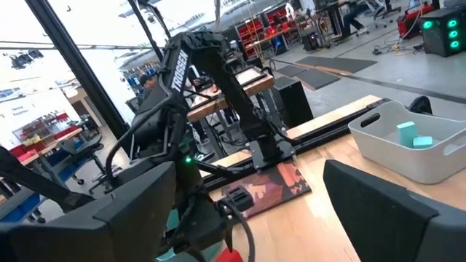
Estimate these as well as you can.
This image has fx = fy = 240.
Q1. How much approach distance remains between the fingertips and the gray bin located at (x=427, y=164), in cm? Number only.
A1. 24.9

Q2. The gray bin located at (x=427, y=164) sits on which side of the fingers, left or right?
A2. right

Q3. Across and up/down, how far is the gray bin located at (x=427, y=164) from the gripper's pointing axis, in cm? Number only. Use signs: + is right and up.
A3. [31.6, -13.8]

